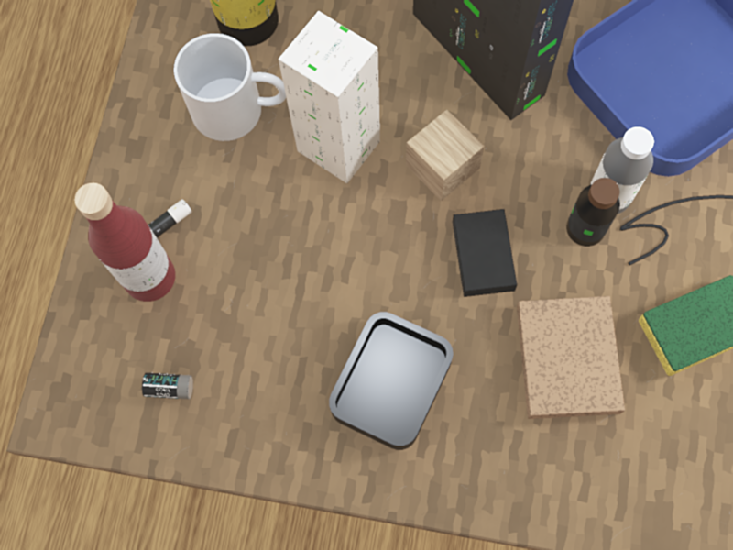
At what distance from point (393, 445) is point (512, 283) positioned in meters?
0.220

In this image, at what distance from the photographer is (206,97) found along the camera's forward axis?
120.2cm

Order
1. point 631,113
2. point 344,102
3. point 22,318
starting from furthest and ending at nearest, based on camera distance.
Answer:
point 22,318, point 631,113, point 344,102

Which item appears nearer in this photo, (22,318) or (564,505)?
(564,505)

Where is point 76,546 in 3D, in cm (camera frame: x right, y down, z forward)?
(-51.6, 48.3, 178.4)

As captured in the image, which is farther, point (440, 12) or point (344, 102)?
point (440, 12)

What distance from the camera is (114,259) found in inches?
39.15

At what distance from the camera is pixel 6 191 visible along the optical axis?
2002 millimetres

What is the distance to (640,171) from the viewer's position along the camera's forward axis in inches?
41.20

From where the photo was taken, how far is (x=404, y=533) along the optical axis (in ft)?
5.831

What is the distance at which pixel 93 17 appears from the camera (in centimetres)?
212.1

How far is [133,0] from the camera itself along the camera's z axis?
2.132 metres

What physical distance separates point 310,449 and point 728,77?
0.659 meters

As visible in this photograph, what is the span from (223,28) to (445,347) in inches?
18.66

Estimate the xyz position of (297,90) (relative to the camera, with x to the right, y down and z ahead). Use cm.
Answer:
(-7.0, -18.7, 101.8)

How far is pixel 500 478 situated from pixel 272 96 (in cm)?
52.0

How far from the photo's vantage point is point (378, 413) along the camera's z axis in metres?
1.079
